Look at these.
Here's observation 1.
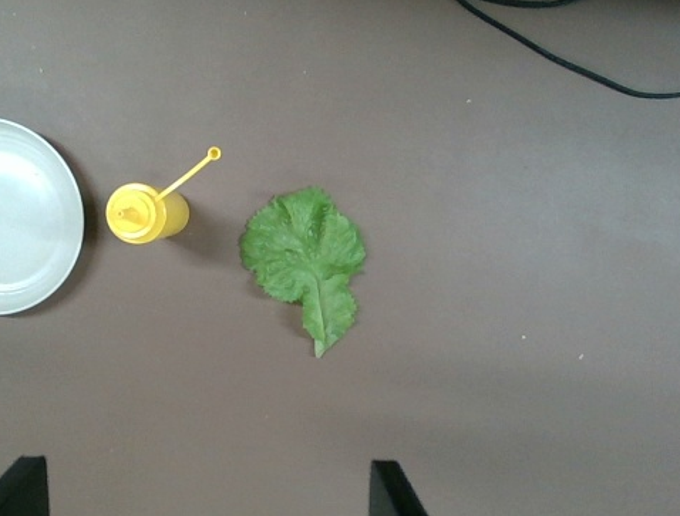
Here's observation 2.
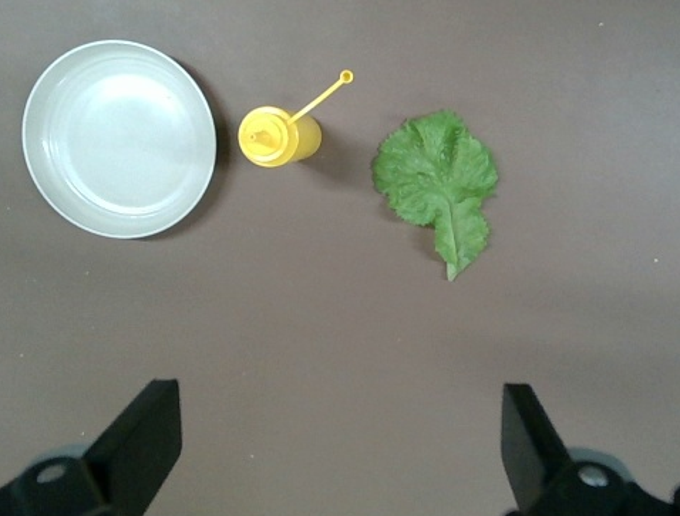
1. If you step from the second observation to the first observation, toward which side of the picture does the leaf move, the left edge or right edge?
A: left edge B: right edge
A
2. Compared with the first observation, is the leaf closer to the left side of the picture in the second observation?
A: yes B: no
B
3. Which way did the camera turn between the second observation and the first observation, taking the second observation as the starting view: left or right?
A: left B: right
B
